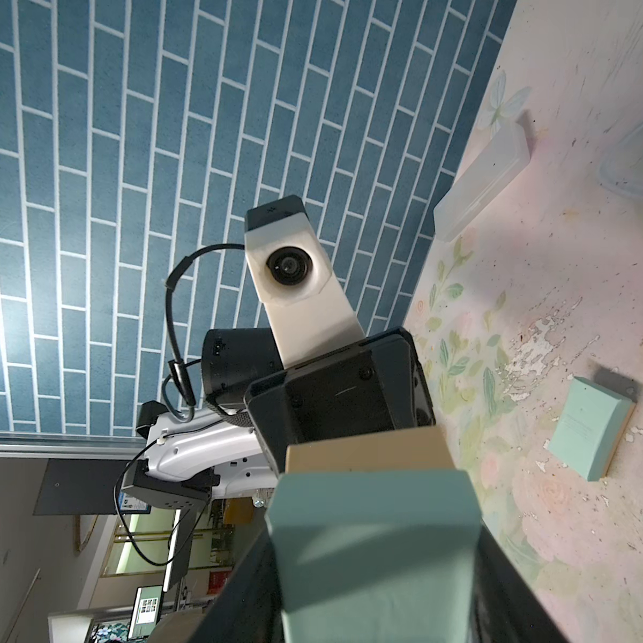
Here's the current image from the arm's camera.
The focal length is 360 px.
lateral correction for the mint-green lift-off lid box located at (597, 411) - right
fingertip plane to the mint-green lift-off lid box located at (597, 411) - 8.3 inches
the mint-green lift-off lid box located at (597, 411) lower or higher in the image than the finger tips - higher
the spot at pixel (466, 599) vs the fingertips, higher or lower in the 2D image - lower
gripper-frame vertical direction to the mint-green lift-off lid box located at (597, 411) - down
